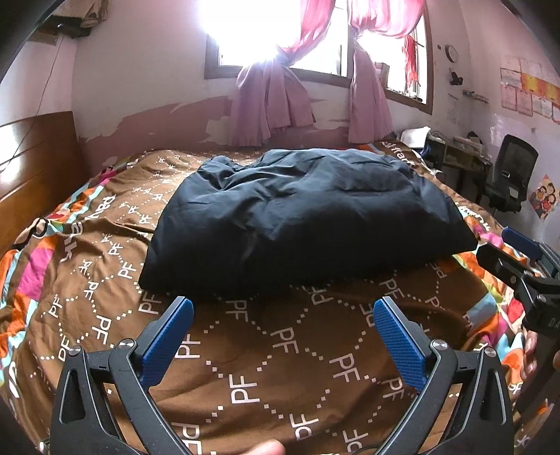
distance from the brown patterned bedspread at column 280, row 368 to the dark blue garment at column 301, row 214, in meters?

0.160

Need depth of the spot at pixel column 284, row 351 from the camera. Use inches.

7.5

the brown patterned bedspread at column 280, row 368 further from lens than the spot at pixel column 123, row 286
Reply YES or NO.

NO

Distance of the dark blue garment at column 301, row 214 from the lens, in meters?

0.232

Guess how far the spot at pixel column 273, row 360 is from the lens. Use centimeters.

18.1

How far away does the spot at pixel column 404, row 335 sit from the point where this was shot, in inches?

2.9

